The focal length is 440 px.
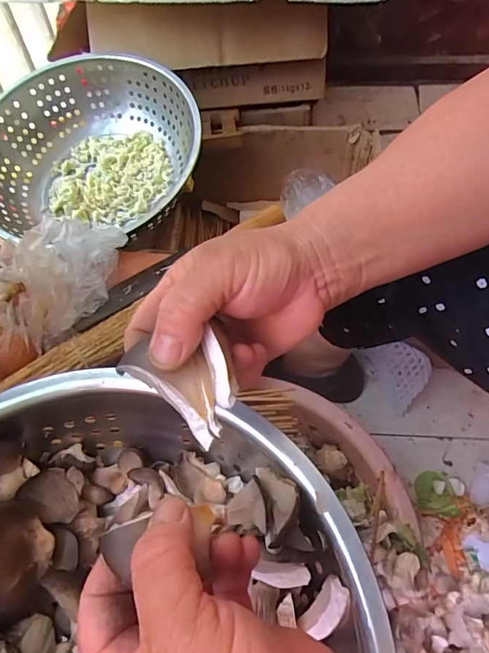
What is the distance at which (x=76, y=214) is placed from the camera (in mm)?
671

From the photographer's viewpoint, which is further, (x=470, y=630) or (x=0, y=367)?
(x=470, y=630)

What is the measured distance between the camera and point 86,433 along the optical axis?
38.0 cm

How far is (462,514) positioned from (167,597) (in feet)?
1.99

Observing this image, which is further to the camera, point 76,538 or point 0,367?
point 0,367

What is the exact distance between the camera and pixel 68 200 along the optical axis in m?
0.67

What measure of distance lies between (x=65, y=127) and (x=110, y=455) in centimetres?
57.3

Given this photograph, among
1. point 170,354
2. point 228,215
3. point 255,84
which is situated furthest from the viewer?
point 228,215

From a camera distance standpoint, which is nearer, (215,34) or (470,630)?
(470,630)

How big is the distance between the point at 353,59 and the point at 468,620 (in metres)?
1.19

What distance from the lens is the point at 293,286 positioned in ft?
0.76

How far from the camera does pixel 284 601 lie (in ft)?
0.93

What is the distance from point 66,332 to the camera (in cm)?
45.8

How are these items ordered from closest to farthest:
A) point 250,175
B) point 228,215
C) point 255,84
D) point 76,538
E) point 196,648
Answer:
1. point 196,648
2. point 76,538
3. point 255,84
4. point 250,175
5. point 228,215

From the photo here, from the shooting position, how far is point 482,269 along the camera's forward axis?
1.133 feet

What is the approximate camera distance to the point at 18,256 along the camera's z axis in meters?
0.43

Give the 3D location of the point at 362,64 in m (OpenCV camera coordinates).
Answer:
(0.304, -0.676, 1.143)

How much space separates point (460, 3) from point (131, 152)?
0.97m

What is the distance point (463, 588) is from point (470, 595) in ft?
0.04

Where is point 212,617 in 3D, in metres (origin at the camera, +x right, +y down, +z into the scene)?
(-0.011, 0.099, 0.151)

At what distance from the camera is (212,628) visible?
0.15 m

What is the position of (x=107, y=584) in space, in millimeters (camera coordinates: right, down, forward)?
(-60, 112, 192)

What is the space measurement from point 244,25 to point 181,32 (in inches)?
3.76
